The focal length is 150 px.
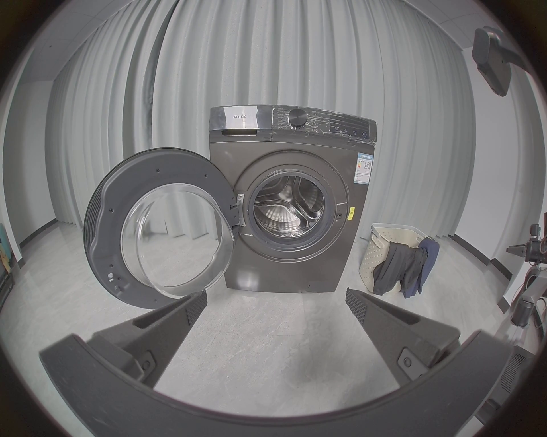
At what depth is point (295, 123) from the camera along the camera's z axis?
1.322ft

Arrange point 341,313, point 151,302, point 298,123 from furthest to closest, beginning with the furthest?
point 341,313 → point 298,123 → point 151,302

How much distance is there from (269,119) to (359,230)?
1.13m

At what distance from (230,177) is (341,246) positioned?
52.5cm

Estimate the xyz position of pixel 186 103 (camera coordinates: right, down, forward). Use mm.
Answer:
(-598, -792, 770)

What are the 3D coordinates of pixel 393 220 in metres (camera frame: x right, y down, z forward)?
(1.091, 0.019, 1.124)

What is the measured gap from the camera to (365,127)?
40.9 centimetres

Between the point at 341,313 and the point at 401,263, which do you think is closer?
the point at 401,263

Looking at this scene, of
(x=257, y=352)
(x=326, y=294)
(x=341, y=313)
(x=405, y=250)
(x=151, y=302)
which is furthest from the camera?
(x=326, y=294)

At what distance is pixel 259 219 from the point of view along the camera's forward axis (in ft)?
2.13

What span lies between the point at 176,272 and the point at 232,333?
54.2cm

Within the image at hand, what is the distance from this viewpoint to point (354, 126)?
1.348 feet

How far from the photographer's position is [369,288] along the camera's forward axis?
0.72m

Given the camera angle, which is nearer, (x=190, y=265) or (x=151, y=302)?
(x=151, y=302)

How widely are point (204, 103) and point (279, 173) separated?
803 millimetres

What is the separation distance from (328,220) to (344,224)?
0.238 ft

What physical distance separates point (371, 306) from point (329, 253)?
59.1 cm

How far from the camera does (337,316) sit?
603 millimetres

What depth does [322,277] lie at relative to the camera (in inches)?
26.57

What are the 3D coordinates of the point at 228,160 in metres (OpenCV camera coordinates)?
(-0.153, -0.199, 0.473)

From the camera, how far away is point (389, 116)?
81.1 centimetres

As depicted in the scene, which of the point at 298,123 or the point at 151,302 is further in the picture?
the point at 298,123

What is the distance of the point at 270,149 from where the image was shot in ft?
1.49
